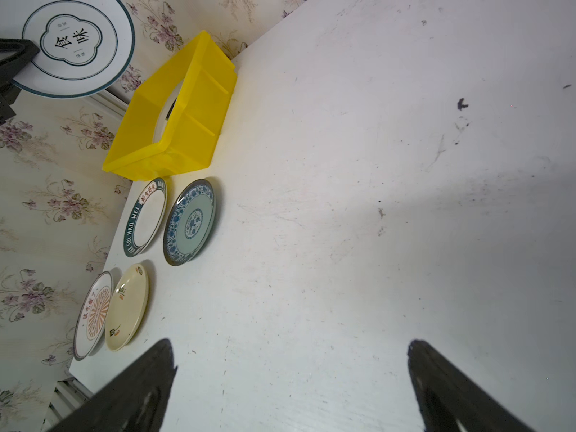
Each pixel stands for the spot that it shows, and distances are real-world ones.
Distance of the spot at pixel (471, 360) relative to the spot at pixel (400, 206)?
12.0 centimeters.
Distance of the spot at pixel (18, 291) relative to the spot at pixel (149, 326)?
43.0 centimeters.
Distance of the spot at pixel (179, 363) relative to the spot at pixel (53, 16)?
48.7 centimeters.
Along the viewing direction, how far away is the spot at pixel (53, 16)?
33.4 centimeters.
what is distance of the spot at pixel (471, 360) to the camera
16.5 centimeters.
